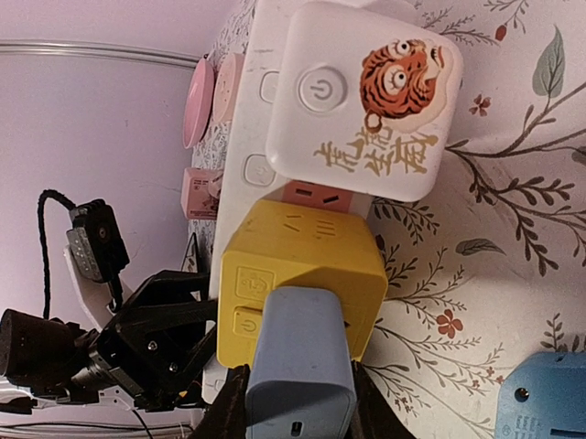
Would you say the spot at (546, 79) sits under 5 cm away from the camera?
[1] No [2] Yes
1

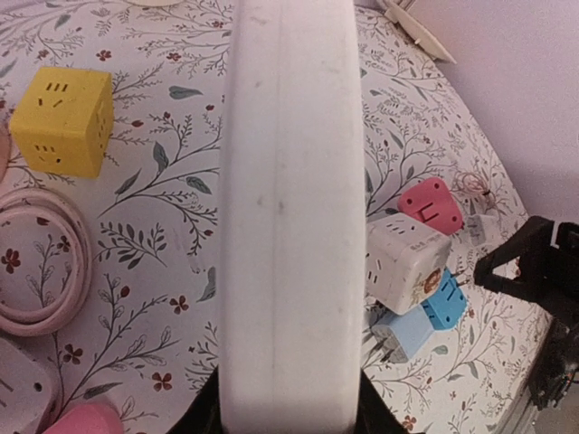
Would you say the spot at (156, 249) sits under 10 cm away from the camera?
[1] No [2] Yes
1

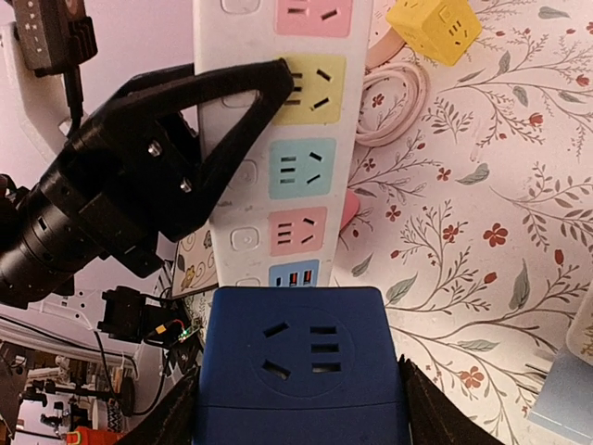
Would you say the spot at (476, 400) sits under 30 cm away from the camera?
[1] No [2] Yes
2

